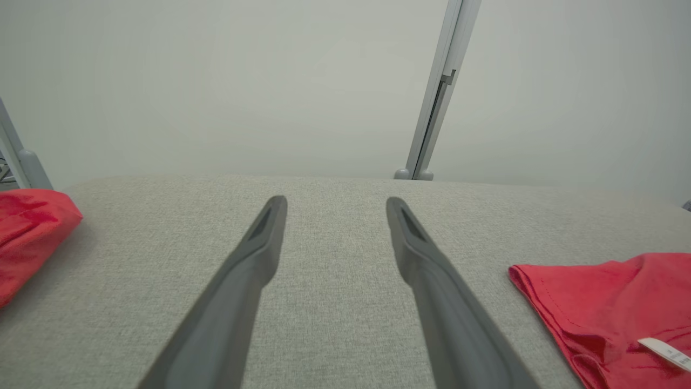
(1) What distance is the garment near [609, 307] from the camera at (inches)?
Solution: 8.4 in
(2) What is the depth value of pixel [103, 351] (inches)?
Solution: 6.4 in
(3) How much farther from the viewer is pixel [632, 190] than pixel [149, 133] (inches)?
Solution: 7.9 in
